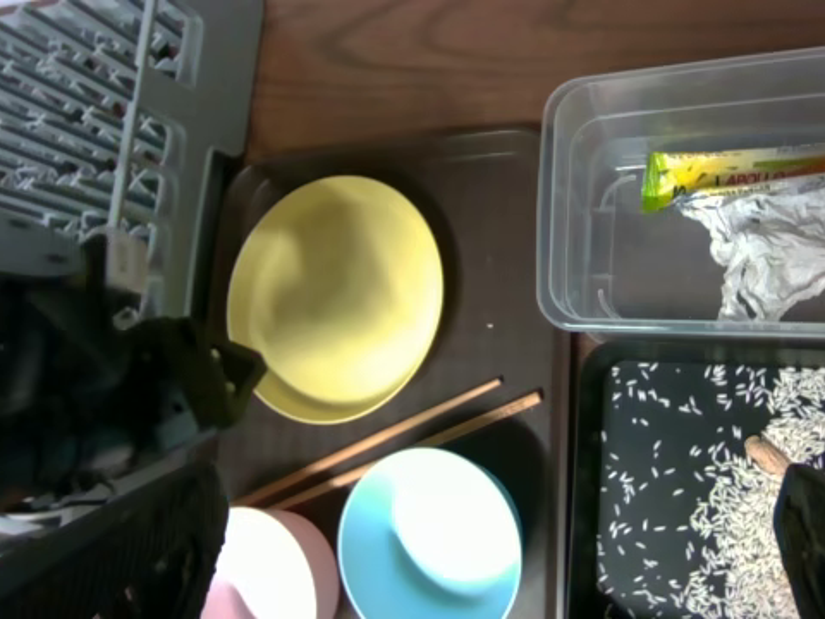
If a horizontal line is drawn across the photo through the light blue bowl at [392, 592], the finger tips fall above it.
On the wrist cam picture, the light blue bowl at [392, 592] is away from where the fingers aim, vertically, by 245 millimeters down.
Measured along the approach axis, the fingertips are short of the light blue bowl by 177 millimeters.
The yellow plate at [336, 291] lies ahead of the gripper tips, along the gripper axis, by 324 millimeters.
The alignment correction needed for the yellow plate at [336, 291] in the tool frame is 124 millimeters left and 97 millimeters down.
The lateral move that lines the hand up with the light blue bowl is 66 millimeters left.
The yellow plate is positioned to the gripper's left.
